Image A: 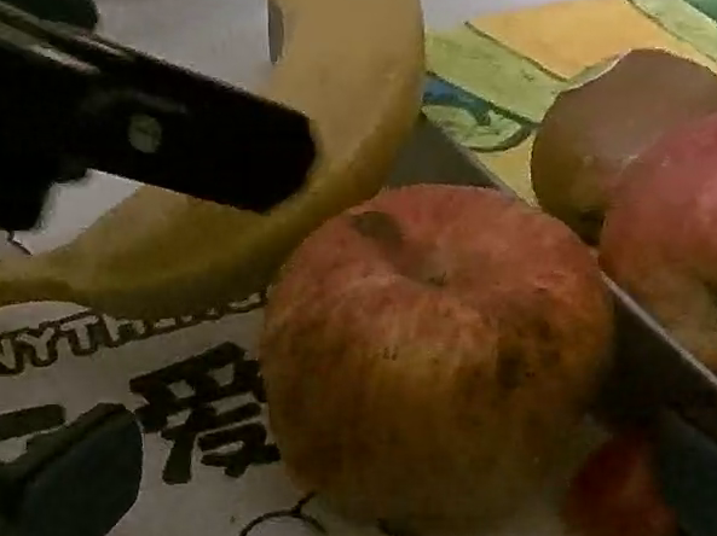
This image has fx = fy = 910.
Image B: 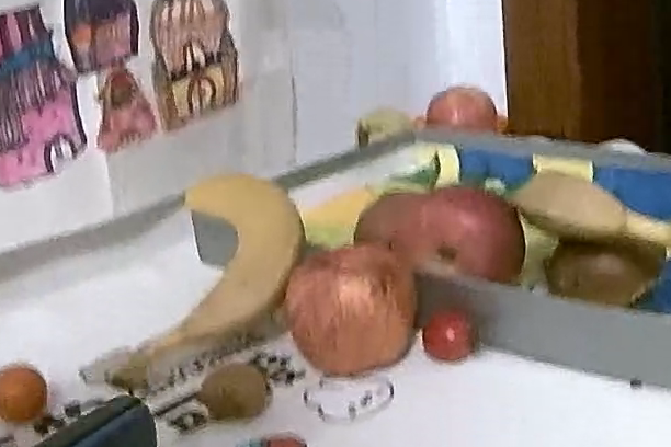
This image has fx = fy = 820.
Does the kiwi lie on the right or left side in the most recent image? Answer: right
